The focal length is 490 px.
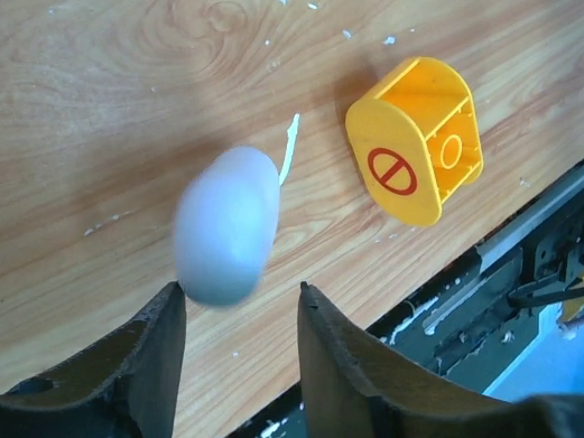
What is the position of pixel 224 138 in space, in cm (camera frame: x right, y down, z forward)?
(-2.5, -2.9, 17.4)

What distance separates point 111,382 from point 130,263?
3.67 inches

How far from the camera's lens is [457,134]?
0.198 metres

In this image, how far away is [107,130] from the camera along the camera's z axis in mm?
146

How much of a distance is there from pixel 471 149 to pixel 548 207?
8.12 inches

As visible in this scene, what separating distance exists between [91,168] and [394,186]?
12.1 centimetres

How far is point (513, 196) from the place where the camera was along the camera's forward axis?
329 mm

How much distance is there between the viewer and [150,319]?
0.108 m

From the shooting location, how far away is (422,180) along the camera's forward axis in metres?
0.193

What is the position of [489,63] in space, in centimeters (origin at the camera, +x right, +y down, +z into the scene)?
(10.4, -8.3, 27.1)

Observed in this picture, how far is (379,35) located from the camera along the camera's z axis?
0.212 metres

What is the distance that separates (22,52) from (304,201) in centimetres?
11.9

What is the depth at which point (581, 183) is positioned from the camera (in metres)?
0.399

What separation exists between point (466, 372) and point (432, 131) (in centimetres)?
22.4

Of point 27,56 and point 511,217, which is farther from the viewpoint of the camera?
point 511,217

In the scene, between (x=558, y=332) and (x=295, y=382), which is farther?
(x=558, y=332)

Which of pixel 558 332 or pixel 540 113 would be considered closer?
pixel 540 113

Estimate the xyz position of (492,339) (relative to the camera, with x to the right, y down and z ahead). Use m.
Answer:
(0.141, 0.086, 0.354)

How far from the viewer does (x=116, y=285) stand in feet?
0.525

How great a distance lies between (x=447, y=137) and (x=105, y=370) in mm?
155

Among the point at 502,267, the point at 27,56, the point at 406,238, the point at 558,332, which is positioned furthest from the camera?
the point at 558,332

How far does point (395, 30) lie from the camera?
0.712 ft

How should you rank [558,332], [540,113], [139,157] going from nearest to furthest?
[139,157], [540,113], [558,332]
